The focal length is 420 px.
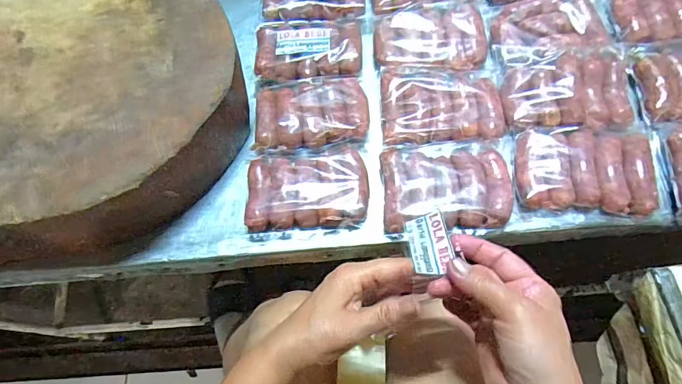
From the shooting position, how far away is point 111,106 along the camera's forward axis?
419 mm

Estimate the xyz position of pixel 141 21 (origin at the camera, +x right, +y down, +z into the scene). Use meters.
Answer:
(-0.220, -0.186, 0.469)

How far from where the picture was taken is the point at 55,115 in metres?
0.418

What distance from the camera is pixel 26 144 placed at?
0.402 m

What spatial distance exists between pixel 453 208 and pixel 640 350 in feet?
0.664

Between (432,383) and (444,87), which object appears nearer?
(432,383)

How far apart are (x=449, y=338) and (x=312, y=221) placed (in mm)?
184

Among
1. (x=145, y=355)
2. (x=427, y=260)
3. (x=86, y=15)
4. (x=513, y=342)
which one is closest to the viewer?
(x=513, y=342)

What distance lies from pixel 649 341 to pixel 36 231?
1.815ft

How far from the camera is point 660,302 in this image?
351mm

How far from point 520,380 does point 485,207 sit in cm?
19.0

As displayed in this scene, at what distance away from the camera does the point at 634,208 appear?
0.434 metres

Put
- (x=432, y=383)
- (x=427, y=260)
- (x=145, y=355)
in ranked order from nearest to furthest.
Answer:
(x=427, y=260)
(x=432, y=383)
(x=145, y=355)

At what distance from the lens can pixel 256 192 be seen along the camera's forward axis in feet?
1.485

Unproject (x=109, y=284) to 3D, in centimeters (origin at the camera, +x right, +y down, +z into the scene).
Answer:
(-64.1, 25.8, 112.9)

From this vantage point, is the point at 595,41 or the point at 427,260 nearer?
the point at 427,260

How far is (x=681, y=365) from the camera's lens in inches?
13.04

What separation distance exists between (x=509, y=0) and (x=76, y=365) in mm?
1216

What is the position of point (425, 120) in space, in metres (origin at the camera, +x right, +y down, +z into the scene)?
(0.092, -0.077, 0.480)

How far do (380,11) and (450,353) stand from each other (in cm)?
42.2

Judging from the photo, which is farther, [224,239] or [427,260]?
[224,239]

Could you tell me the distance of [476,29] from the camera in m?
0.526

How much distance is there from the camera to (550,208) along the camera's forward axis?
445mm
